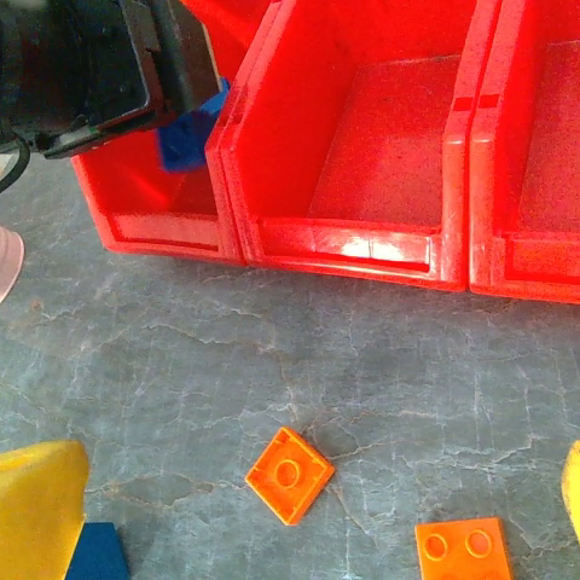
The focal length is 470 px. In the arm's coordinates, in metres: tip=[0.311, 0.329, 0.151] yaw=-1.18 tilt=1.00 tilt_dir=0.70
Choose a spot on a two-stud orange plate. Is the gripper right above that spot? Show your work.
Two-stud orange plate: at (462, 550)
Where the gripper would land: (457, 499)
Gap right in the picture ≈ 0.003 m
Gap up in the picture ≈ -0.019 m
Picture right, in the arm's axes = (cos(yaw), sin(yaw)) = (cos(-1.18), sin(-1.18)) = (0.381, -0.925)
Picture up, in the arm's axes = (-sin(yaw), cos(yaw)) = (0.925, 0.381)
Move = gap right · picture right + gap up · picture up = 0.003 · (0.381, -0.925) + (-0.019) · (0.925, 0.381) = (-0.016, -0.010) m
Target = tip + move = (0.311, 0.329) + (-0.016, -0.010) = (0.295, 0.319) m
Length of the move = √((-0.016)² + (-0.010)²) = 0.019 m
Lined up (within 0.02 m)? 0.019 < 0.02, so yes
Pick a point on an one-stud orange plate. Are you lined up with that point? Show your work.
One-stud orange plate: at (290, 475)
Where the gripper would land: (457, 499)
Gap right in the picture ≈ -0.075 m
Gap up in the picture ≈ 0.012 m
Picture right, in the arm's axes = (cos(yaw), sin(yaw)) = (cos(-1.18), sin(-1.18)) = (0.381, -0.925)
Picture up, in the arm's axes = (-sin(yaw), cos(yaw)) = (0.925, 0.381)
Move = gap right · picture right + gap up · picture up = -0.075 · (0.381, -0.925) + 0.012 · (0.925, 0.381) = (-0.017, 0.074) m
Target = tip + move = (0.311, 0.329) + (-0.017, 0.074) = (0.294, 0.403) m
Length of the move = √((-0.017)² + 0.074²) = 0.076 m
Lined up (within 0.02 m)? 0.076 ≥ 0.02, so no
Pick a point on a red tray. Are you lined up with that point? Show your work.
Red tray: at (344, 236)
Where the gripper would land: (457, 499)
Gap right in the picture ≈ -0.030 m
Gap up in the picture ≈ 0.113 m
Picture right, in the arm's axes = (cos(yaw), sin(yaw)) = (cos(-1.18), sin(-1.18)) = (0.381, -0.925)
Picture up, in the arm's axes = (-sin(yaw), cos(yaw)) = (0.925, 0.381)
Move = gap right · picture right + gap up · picture up = -0.030 · (0.381, -0.925) + 0.113 · (0.925, 0.381) = (0.093, 0.071) m
Target = tip + move = (0.311, 0.329) + (0.093, 0.071) = (0.404, 0.400) m
Length of the move = √(0.093² + 0.071²) = 0.117 m
Lined up (within 0.02 m)? 0.117 ≥ 0.02, so no
